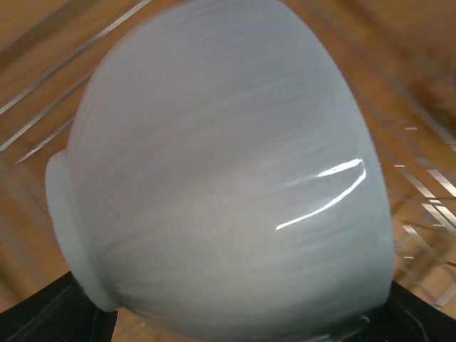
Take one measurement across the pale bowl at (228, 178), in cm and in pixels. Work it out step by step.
Actual span ~ 6.9 cm
Edge pixels: (56, 235), (367, 131)
Apparent span = sqrt((367 - 56)**2 + (235 - 131)**2) = 328 px
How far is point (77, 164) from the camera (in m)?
0.064
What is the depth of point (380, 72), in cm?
31.4
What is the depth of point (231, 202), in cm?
4.9
